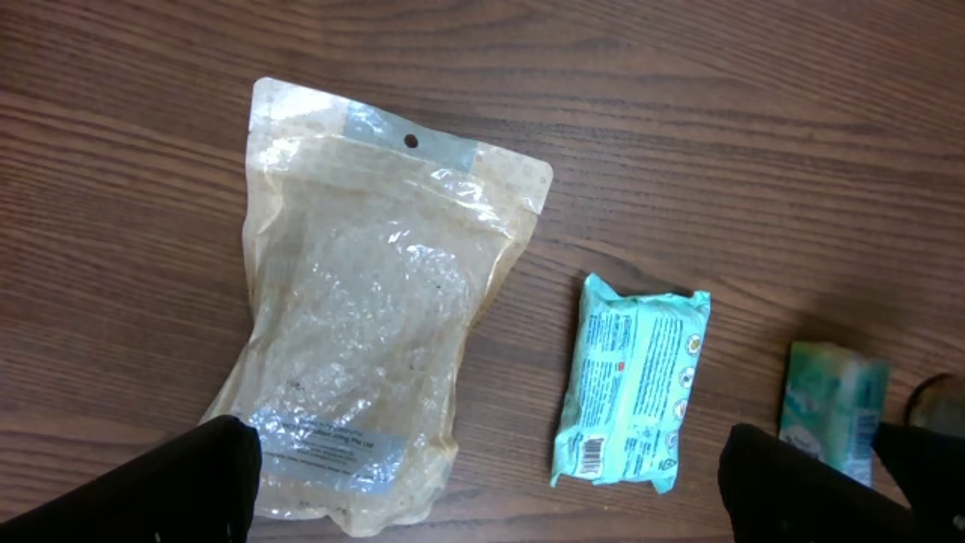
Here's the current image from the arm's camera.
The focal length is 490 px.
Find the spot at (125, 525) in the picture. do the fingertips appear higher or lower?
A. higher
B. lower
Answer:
A
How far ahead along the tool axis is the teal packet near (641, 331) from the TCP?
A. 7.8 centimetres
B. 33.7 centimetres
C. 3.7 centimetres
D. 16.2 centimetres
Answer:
D
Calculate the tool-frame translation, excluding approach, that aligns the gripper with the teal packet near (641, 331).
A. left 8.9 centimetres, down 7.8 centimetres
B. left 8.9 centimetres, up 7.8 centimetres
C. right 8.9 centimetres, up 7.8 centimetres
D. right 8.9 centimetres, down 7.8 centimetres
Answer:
D
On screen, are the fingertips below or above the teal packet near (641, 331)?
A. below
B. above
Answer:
A
